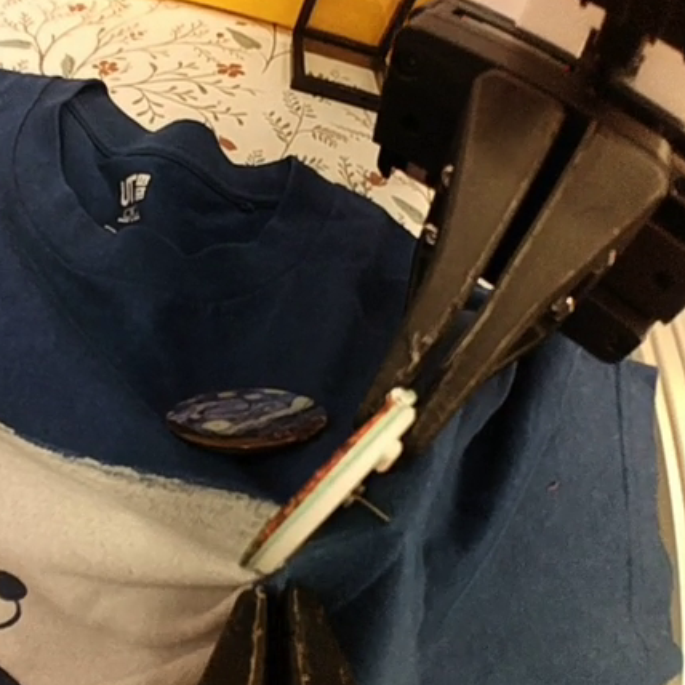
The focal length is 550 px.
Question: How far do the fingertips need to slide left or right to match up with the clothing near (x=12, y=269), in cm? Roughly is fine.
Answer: 10 cm left.

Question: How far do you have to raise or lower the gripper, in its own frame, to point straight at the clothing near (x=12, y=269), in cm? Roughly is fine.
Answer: 3 cm up.

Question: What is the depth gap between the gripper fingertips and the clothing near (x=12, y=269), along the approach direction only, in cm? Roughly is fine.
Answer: 11 cm.

